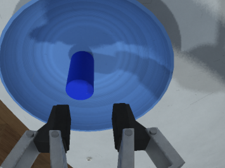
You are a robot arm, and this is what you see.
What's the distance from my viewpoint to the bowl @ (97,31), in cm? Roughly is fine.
Around 17 cm.
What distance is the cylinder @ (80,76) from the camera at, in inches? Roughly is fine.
Maybe 6 in.
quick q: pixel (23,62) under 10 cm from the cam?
No
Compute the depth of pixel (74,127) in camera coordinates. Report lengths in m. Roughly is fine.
Its depth is about 0.21 m.
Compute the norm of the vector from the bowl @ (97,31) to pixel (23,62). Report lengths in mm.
It's about 83 mm.
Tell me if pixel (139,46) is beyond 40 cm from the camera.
No
